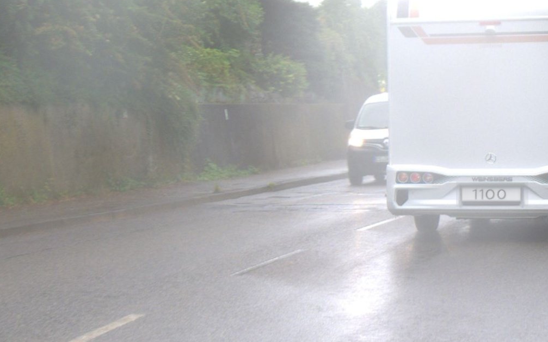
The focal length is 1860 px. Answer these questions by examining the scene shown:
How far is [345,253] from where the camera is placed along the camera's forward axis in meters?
18.4

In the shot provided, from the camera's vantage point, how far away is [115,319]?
42.5 feet

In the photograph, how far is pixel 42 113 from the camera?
28217mm

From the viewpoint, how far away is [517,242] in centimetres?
1903

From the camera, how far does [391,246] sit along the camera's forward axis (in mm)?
19319

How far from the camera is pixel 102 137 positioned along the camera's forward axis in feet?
101

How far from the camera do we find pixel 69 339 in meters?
12.0

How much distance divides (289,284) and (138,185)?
1664 cm

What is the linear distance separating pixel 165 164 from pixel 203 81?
5.46 ft

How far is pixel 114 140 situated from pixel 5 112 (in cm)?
486

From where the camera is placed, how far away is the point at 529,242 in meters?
19.0

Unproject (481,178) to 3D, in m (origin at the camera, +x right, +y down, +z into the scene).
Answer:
(2.11, 0.08, 19.08)

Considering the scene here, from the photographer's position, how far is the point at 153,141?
33.5 m

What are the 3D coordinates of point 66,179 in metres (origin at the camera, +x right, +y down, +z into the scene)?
(-3.20, 0.13, 28.65)

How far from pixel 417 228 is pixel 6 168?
9031mm

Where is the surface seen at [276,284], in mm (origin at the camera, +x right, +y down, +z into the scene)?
(23, 923, 15308)
